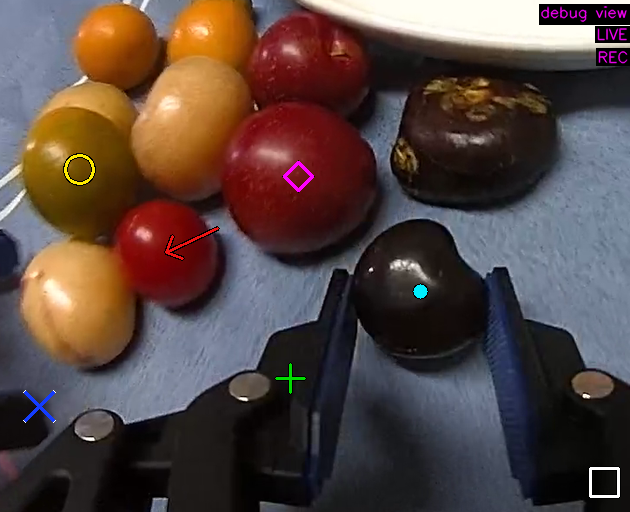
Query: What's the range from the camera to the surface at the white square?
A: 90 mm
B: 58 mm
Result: B: 58 mm
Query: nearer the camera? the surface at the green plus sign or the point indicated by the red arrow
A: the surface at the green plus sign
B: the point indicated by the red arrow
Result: A: the surface at the green plus sign
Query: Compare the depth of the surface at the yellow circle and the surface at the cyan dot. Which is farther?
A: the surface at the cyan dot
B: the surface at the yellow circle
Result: B: the surface at the yellow circle
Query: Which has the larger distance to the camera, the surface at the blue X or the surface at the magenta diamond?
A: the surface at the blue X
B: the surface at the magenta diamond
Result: A: the surface at the blue X
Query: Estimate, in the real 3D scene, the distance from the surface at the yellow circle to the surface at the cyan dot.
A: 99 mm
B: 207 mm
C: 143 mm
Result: A: 99 mm
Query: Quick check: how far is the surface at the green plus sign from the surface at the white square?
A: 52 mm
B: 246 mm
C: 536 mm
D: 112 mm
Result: A: 52 mm
